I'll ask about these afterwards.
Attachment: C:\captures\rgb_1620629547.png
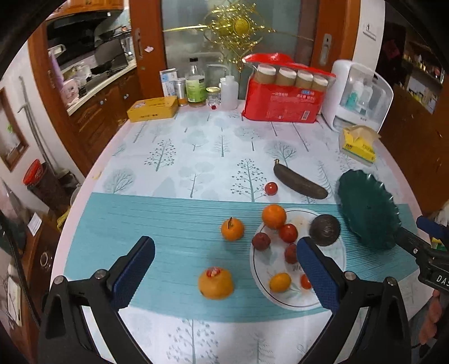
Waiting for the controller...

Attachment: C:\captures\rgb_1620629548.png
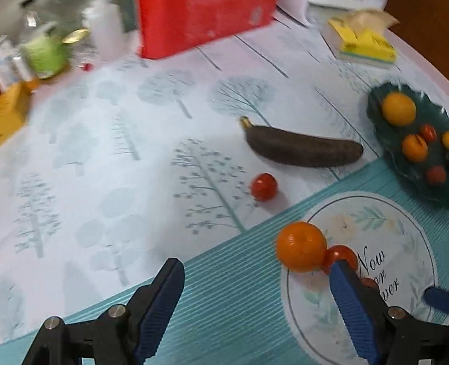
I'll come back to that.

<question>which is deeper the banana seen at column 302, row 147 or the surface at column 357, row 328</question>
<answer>the banana seen at column 302, row 147</answer>
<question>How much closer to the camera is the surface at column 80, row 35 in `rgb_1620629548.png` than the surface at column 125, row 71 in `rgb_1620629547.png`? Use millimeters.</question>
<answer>963 mm</answer>
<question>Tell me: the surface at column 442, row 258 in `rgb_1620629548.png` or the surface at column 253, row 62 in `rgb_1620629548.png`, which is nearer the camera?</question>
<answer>the surface at column 442, row 258 in `rgb_1620629548.png`</answer>
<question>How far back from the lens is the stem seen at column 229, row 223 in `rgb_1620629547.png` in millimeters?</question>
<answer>276 mm</answer>
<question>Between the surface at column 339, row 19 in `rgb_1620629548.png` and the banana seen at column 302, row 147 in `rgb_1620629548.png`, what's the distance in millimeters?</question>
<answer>329 mm</answer>
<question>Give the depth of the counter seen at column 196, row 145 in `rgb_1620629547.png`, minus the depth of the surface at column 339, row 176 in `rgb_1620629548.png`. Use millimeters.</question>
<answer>187 mm</answer>
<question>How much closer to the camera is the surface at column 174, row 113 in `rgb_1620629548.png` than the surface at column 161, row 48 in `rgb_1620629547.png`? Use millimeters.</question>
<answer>158 mm</answer>
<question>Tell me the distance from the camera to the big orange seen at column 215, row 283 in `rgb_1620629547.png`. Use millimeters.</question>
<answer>205 mm</answer>
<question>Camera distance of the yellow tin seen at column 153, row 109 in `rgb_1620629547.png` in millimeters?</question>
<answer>517 mm</answer>
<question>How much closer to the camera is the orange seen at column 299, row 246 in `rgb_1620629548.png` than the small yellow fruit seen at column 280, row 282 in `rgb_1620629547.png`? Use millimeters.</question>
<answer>35 mm</answer>
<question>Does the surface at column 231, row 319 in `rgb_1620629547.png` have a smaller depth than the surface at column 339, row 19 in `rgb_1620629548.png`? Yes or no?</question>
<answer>yes</answer>
